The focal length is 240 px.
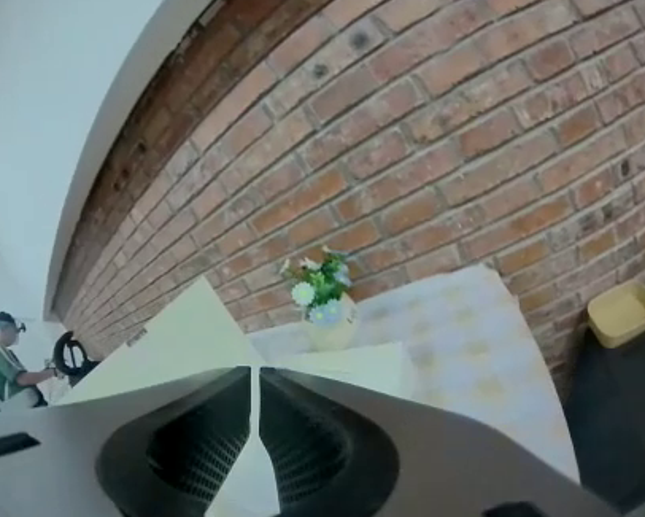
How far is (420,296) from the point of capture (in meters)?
0.48

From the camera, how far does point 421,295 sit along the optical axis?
48.0 centimetres

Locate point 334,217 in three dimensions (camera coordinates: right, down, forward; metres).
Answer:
(0.025, -0.082, 0.482)

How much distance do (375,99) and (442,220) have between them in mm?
245

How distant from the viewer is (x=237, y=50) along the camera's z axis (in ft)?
1.14

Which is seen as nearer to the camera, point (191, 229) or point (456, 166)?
point (456, 166)

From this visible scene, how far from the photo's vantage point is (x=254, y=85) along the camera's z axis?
38.0cm

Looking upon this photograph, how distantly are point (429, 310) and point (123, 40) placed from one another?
735 mm

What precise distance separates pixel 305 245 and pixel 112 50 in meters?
0.56

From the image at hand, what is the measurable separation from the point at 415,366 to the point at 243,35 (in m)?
0.65

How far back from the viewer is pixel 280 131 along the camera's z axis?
41.9 cm

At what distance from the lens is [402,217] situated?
45.7 centimetres

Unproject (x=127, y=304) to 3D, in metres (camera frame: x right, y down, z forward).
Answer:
(-0.853, 0.222, 0.840)

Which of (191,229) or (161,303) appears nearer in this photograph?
(191,229)

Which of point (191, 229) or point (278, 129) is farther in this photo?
point (191, 229)

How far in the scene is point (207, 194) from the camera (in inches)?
20.15

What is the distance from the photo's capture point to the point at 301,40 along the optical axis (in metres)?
0.33

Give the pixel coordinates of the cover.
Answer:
(178, 334)

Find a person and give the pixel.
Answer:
(5, 366)
